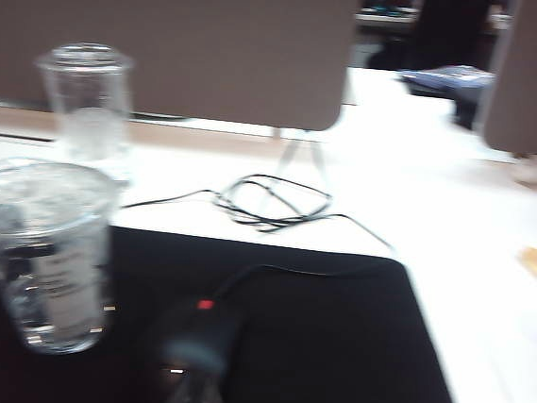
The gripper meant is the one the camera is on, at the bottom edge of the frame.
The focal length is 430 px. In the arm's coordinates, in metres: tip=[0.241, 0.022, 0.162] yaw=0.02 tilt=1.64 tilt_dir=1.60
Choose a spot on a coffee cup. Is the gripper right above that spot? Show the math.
Coffee cup: pixel (41, 256)
Going straight down, the gripper lands: below the image
Offset right in the image ≈ -0.100 m
Offset up in the image ≈ 0.135 m
Image right, in the arm's axes = (cos(yaw), sin(yaw)) = (cos(0.02), sin(0.02)) = (1.000, 0.020)
Image up, in the arm's axes = (-sin(yaw), cos(yaw)) = (-0.020, 1.000)
Move = offset right × image right + offset up × image up = -0.100 × (1.000, 0.020) + 0.135 × (-0.020, 1.000) = (-0.103, 0.133) m
Target = tip + move = (0.241, 0.022) + (-0.103, 0.133) = (0.138, 0.155) m
Distance to move = √((-0.103)² + 0.133²) = 0.168 m
Lined up (within 0.02 m)? 0.168 ≥ 0.02, so no
